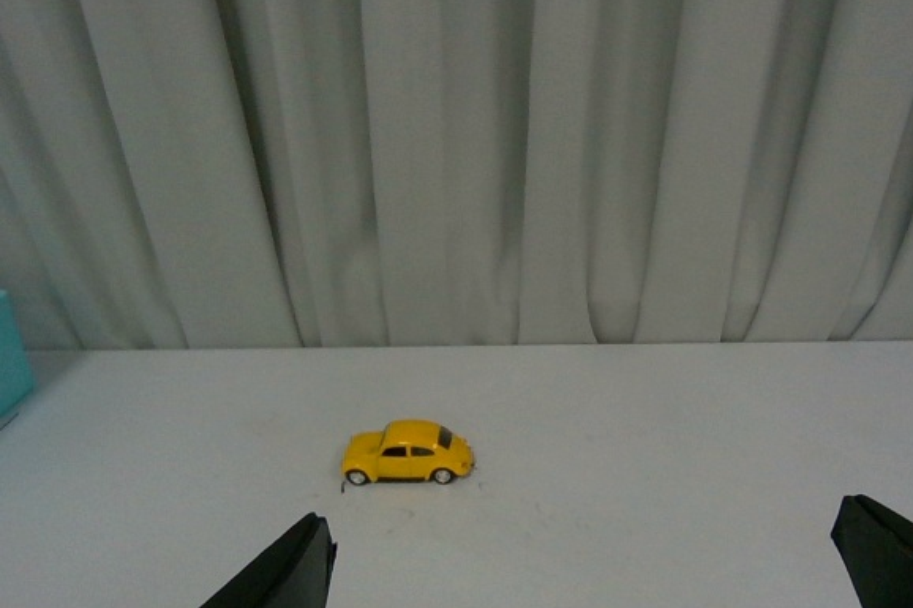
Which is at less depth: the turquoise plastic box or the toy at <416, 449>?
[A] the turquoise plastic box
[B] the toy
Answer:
[B] the toy
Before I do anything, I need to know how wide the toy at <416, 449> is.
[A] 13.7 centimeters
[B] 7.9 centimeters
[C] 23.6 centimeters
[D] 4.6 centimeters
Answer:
[D] 4.6 centimeters
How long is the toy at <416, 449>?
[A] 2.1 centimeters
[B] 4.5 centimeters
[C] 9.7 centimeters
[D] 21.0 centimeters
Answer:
[C] 9.7 centimeters
